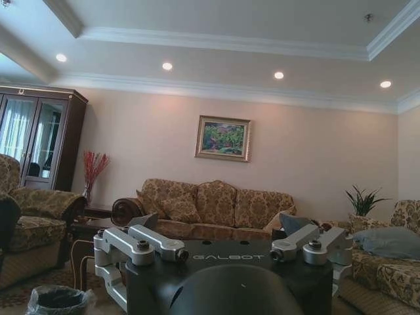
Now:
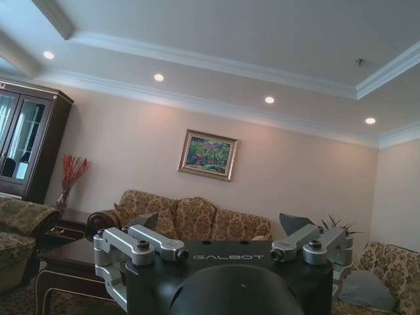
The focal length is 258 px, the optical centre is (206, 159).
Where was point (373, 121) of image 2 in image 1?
[389, 83]
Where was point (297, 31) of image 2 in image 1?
out of view
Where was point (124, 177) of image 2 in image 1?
[143, 168]
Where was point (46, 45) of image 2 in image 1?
[58, 47]
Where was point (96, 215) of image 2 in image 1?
[120, 201]
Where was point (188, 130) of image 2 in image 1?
[200, 116]
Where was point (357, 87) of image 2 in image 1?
[368, 47]
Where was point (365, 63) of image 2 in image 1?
[374, 18]
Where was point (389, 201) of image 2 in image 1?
[415, 165]
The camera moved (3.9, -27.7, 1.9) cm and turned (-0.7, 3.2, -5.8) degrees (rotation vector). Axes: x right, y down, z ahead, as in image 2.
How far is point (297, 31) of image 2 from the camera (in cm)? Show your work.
In image 1: out of view, so can't triangulate
Depth: about 221.9 cm
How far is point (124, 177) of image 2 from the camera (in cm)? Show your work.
In image 1: (143, 168)
Lens distortion: small
Without the rotation = (143, 168) rotated by (0.7, -3.2, 5.8) degrees = (127, 158)
Shift in y = 158 - 177 = -19 px
Pixels from centre = 158 - 159 = -1 px
Depth = (focal length * move down - pixels from centre * move ahead) / shift = (258 * (-27.7) - (-1) * 1.9) / (-19) = (-7146.6 - (-1.9)) / (-19) = -7144.7 / (-19) = 376.0 cm
